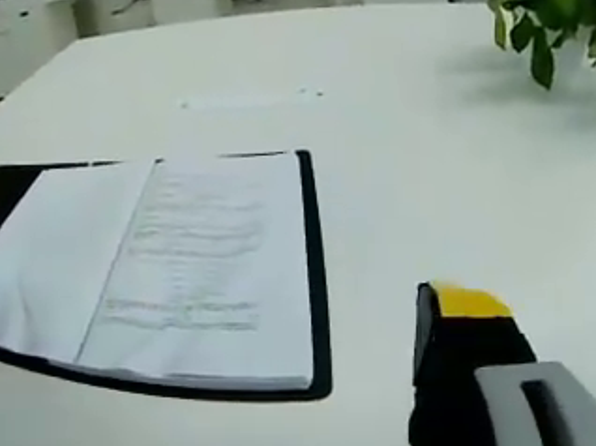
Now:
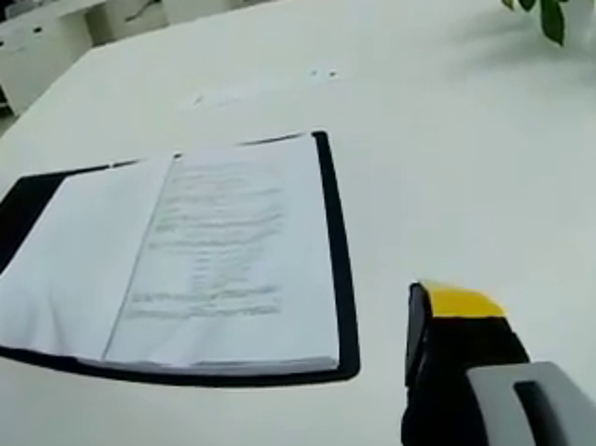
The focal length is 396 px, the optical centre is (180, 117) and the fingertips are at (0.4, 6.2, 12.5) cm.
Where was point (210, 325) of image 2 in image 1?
[186, 336]
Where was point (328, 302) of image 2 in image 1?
[304, 322]
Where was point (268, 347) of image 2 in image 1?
[243, 363]
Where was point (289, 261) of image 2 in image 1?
[267, 278]
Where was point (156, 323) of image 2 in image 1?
[131, 330]
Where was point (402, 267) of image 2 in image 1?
[376, 291]
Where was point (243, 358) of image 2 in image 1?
[218, 372]
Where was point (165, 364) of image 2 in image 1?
[140, 372]
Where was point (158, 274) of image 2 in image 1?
[134, 281]
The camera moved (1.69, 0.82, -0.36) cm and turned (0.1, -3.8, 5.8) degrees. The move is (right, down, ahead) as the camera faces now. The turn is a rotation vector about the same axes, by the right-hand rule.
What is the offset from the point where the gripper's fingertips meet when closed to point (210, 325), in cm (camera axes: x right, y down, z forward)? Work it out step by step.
In image 1: (186, 336)
Lens distortion: large, but it mostly cancels out here
Corrected for the turn = (186, 336) rotated by (-0.1, 3.8, -5.8) degrees = (235, 335)
Parallax in x = 235 − 210 = 25 px
Pixels from centre = 235 − 180 = 55 px
Depth = (focal length × move right − pixels from centre × move ahead) / parallax = (396 × 1.69 − 55 × (-0.36)) / 25 = (669.24 − (-19.8)) / 25 = 689.04 / 25 = 27.6 cm
Right of the camera ≈ 2.3 cm
Down from the camera ≈ 16.0 cm
From the fingertips = (right, down, depth) − fingertips = (2.3, 16.0, 27.6) − (0.4, 6.2, 12.5) = (1.9, 9.8, 15.1) cm
Would the fingertips close on that exact spot? no
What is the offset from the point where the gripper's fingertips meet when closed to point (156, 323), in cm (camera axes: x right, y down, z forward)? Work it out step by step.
In image 1: (131, 330)
Lens distortion: large, but it mostly cancels out here
Corrected for the turn = (131, 330) rotated by (-0.1, 3.8, -5.8) degrees = (179, 333)
Parallax in x = 179 − 156 = 23 px
Pixels from centre = 179 − 180 = -1 px
Depth = (focal length × move right − pixels from centre × move ahead) / parallax = (396 × 1.69 − (-1) × (-0.36)) / 23 = (669.24 − 0.36) / 23 = 668.88 / 23 = 29.1 cm
Right of the camera ≈ -2.0 cm
Down from the camera ≈ 16.7 cm
From the fingertips = (right, down, depth) − fingertips = (-2.0, 16.7, 29.1) − (0.4, 6.2, 12.5) = (-2.4, 10.5, 16.6) cm
Would the fingertips close on that exact spot? no
